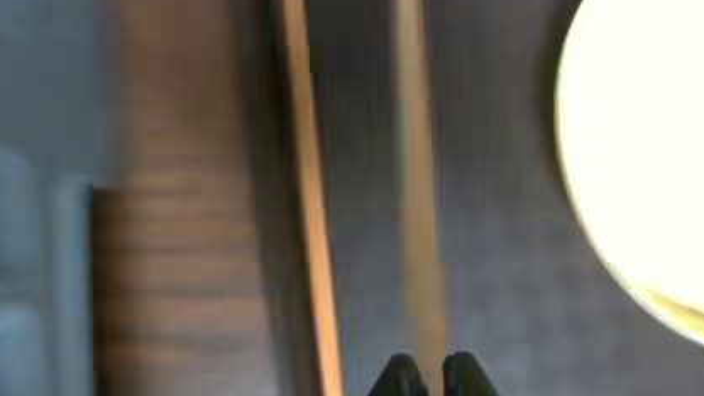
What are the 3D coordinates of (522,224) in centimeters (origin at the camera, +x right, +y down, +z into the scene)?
(6.9, 1.1, 21.6)

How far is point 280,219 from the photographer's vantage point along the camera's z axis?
21.5cm

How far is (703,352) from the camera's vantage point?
0.21 metres

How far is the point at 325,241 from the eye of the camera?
8.41 inches

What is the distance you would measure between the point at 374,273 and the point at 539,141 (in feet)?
0.28

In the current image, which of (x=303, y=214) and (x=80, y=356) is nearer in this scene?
(x=80, y=356)

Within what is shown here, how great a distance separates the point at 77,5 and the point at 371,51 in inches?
4.19

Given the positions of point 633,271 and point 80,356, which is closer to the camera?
point 80,356

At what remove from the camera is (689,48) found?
8.67 inches

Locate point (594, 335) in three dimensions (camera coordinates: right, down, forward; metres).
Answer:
(0.098, 0.056, 0.212)

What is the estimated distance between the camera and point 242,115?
0.716ft

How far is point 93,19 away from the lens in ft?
0.71

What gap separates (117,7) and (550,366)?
221 millimetres

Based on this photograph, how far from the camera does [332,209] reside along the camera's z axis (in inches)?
8.48

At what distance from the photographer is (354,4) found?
0.22 m

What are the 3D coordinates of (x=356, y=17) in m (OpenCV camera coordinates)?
(0.002, -0.073, 0.222)

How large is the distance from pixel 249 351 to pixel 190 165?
2.89 inches

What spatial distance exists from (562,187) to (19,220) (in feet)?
0.61

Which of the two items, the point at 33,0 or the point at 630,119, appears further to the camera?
the point at 630,119

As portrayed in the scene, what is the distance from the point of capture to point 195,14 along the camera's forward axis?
222mm

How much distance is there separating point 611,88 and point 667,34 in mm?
37
